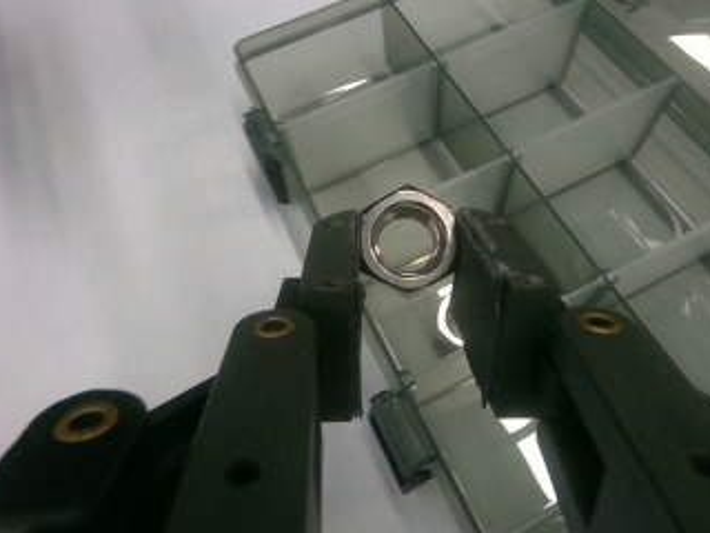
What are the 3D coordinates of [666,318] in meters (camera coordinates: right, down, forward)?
(0.107, 0.018, 0.159)

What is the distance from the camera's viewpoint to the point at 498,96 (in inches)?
7.91

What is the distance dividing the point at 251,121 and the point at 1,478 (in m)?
0.151

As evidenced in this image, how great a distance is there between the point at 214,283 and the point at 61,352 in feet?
0.207

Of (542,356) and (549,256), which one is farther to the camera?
(549,256)

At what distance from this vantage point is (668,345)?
0.155 meters

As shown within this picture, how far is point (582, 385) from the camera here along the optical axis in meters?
0.061

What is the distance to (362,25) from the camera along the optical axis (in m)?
0.202

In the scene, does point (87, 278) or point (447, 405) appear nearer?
point (447, 405)

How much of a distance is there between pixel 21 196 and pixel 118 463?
0.721 ft

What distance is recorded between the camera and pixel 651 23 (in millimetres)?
218

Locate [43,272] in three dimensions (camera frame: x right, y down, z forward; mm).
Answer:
(-130, 2, 205)

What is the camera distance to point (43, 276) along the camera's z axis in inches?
8.04

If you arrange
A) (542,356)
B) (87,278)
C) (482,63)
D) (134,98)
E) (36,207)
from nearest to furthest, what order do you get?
(542,356), (482,63), (87,278), (36,207), (134,98)

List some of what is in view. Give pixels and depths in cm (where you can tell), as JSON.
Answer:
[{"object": "hex nut", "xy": [407, 236]}, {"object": "open organizer box", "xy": [615, 167], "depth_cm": 18.8}]

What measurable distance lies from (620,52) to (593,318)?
0.147 metres

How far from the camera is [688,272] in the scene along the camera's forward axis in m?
0.165

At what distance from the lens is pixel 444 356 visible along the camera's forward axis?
164 mm
